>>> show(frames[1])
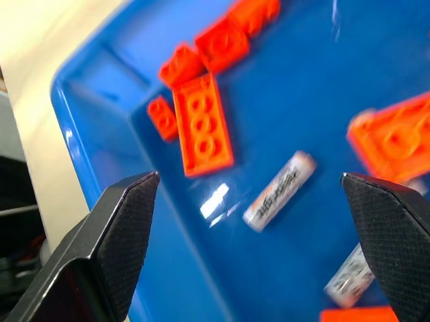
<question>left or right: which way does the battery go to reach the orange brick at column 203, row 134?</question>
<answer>left</answer>
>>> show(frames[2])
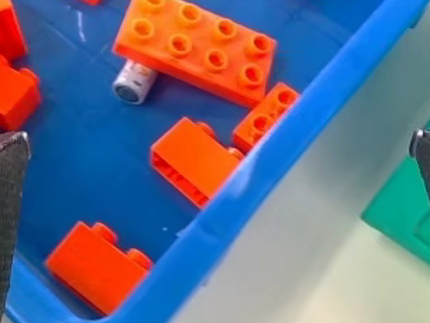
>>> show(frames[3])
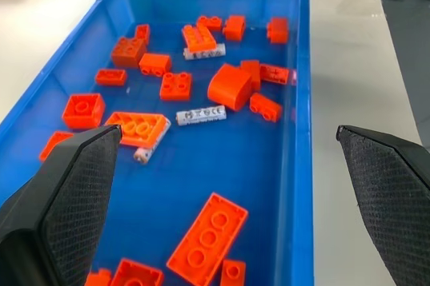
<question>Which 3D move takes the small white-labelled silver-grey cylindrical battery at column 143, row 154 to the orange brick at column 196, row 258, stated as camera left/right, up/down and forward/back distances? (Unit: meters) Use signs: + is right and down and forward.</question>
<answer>(0.044, 0.060, -0.054)</answer>
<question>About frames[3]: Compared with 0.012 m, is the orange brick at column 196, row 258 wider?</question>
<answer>Yep.</answer>
